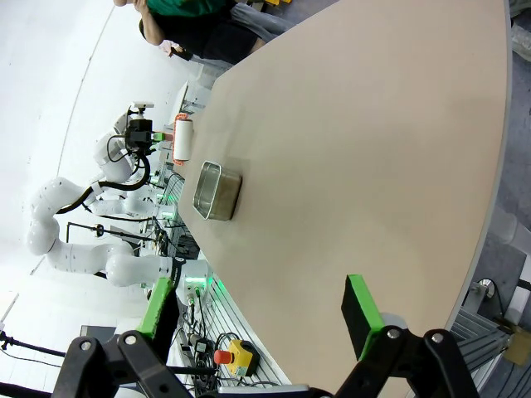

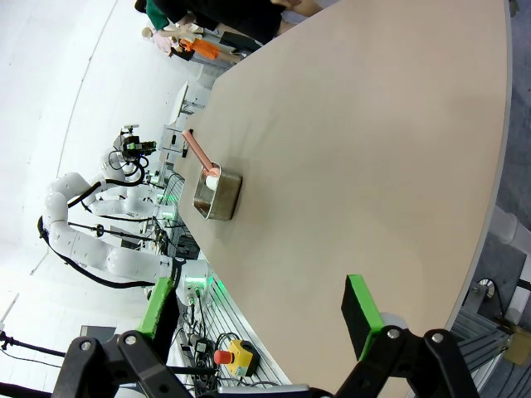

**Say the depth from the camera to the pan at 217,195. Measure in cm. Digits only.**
62.5

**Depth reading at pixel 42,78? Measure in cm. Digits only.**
347.0

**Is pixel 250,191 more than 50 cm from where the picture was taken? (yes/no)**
Yes.

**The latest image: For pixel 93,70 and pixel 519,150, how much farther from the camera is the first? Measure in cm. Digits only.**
308.0

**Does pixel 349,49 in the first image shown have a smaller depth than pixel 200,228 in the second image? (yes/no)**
Yes.

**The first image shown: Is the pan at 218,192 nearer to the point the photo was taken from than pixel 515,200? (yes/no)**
Yes.

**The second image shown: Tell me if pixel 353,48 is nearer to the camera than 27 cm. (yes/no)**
No.

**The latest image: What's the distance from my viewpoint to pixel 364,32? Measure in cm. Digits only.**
37.4

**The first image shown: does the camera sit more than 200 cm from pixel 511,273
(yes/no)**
No.

